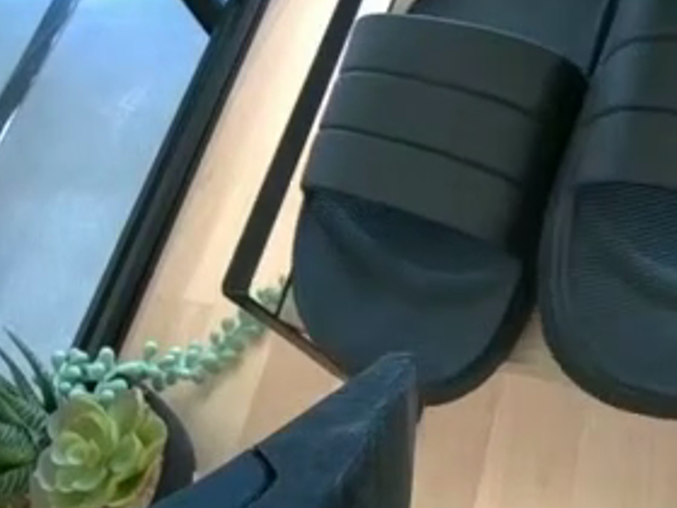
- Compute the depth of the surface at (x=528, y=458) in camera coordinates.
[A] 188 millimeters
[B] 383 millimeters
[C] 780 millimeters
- [B] 383 millimeters
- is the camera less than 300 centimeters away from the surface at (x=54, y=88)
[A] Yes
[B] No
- [A] Yes
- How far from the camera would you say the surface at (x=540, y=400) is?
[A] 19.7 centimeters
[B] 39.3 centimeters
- [B] 39.3 centimeters
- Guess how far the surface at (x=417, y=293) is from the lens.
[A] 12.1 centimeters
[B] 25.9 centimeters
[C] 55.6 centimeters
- [B] 25.9 centimeters
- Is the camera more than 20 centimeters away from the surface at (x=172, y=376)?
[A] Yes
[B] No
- [A] Yes
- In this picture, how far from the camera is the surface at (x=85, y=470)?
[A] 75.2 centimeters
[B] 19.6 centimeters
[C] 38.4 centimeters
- [C] 38.4 centimeters
